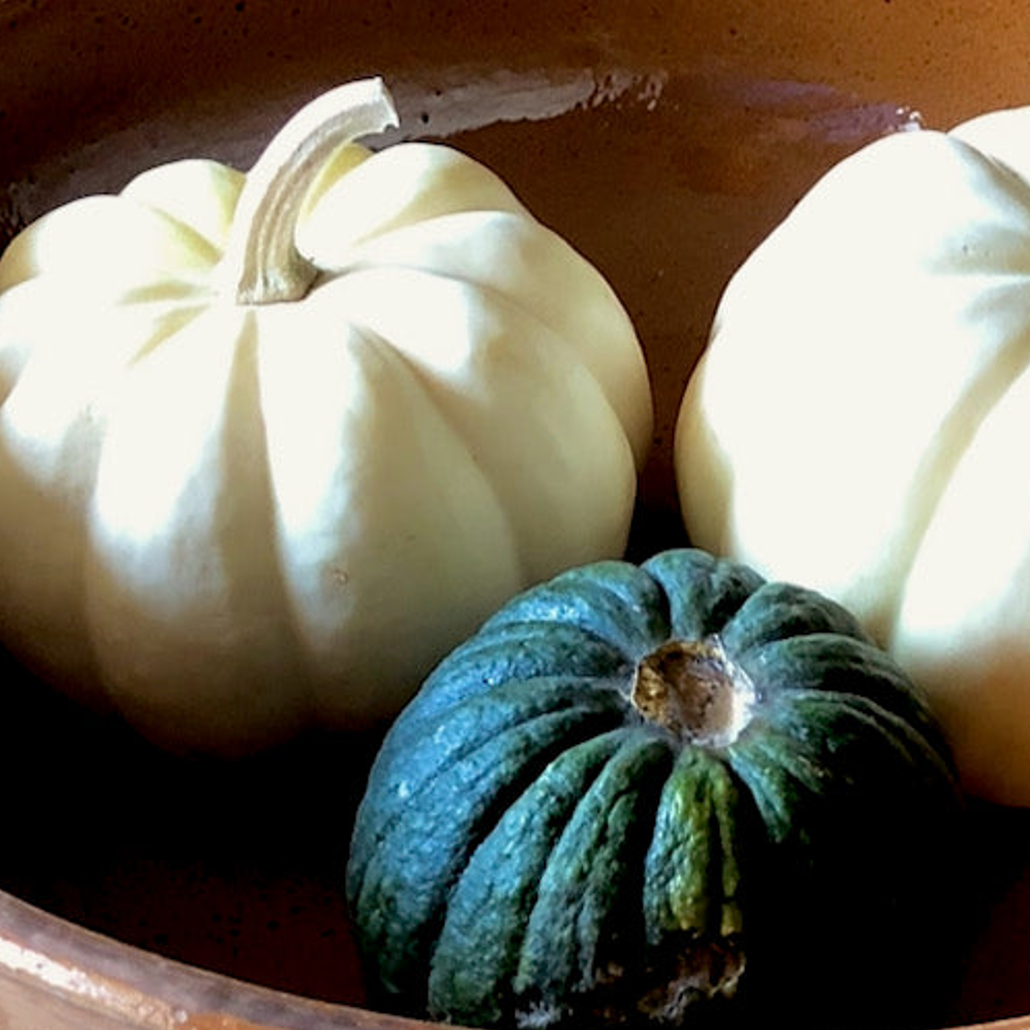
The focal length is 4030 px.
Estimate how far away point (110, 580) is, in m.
0.52
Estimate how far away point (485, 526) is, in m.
0.53
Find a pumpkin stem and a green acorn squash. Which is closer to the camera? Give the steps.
Pumpkin stem: pixel (290, 189), depth ≈ 52.8 cm
Green acorn squash: pixel (660, 820), depth ≈ 46.8 cm
Depths: 46.8 < 52.8
Closer: green acorn squash
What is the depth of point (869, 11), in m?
0.63
